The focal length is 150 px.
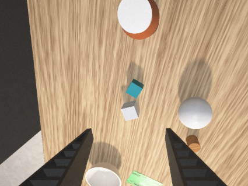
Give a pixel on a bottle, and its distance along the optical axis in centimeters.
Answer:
(138, 15), 13.3 centimeters

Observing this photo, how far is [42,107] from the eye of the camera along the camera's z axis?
356 millimetres

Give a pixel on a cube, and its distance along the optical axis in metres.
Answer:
(130, 110), 0.281 metres

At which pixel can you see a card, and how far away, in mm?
[143, 182], 385 mm

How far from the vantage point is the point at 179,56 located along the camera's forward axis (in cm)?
25.3

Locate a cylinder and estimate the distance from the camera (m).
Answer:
(193, 143), 0.280 m

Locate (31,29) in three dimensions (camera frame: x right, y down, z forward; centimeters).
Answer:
(-16.5, -11.4, 29.2)

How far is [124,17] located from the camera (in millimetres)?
136

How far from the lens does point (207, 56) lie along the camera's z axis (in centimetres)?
24.4

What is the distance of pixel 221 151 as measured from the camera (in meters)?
0.304

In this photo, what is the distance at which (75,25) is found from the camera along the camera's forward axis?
0.272 metres

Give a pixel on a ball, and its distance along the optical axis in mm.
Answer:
[195, 112], 229 mm

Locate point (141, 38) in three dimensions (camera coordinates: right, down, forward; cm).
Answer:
(2.1, -6.1, 17.1)

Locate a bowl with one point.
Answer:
(104, 177)

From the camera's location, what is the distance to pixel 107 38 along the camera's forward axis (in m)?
0.269

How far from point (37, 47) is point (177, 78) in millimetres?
270

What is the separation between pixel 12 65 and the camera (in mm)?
635
